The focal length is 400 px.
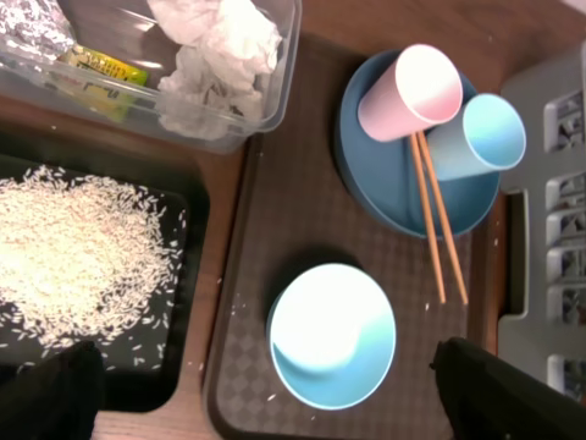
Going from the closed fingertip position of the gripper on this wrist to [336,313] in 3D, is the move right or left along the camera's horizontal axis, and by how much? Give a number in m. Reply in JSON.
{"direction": "right", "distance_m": 0.048}

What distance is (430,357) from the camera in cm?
42.8

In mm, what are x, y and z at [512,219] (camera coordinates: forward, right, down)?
(497, 265, -1)

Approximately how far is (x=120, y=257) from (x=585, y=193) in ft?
1.504

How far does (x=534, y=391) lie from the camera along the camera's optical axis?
2.71 inches

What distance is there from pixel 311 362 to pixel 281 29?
0.970 feet

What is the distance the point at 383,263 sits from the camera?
424mm

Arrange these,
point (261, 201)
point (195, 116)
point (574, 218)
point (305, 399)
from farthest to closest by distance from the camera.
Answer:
point (574, 218) → point (261, 201) → point (305, 399) → point (195, 116)

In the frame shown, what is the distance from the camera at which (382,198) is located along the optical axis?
432 millimetres

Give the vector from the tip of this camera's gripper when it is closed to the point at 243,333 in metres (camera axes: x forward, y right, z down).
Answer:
(0.259, -0.037, 0.067)

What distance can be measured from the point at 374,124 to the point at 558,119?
22.3 centimetres

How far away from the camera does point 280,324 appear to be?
1.195ft

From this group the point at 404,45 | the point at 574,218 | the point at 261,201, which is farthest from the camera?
the point at 404,45

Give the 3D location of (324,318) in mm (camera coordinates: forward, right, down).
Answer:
(380, 29, 93)

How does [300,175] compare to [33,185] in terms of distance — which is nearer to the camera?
[33,185]

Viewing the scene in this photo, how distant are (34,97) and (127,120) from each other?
0.247 ft

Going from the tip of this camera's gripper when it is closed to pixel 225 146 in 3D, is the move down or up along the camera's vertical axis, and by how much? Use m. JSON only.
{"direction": "up", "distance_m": 0.100}

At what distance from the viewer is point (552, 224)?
44.8 centimetres

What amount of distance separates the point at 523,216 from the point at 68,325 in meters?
0.486

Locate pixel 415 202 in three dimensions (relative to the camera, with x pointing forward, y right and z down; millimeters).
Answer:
(449, 135, -20)

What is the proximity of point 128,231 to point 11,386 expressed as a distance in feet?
0.915

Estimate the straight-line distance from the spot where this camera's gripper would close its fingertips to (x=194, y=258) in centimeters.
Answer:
25.8

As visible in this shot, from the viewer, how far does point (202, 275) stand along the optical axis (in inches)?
13.74

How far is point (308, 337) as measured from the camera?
14.70 inches

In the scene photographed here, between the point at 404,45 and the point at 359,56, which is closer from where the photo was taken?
the point at 359,56

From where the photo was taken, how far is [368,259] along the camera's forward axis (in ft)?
1.368

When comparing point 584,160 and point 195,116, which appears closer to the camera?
point 195,116
